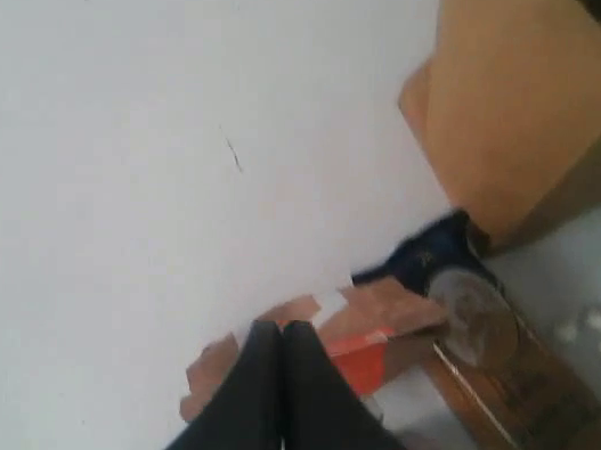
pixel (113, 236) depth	431 mm.
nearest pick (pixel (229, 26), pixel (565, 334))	Pixel (565, 334).
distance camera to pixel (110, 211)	437 mm.
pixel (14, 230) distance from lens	432 mm.
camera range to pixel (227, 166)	447 mm.
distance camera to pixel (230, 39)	478 mm.
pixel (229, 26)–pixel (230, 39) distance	13 mm.
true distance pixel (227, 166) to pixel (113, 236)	104 mm.
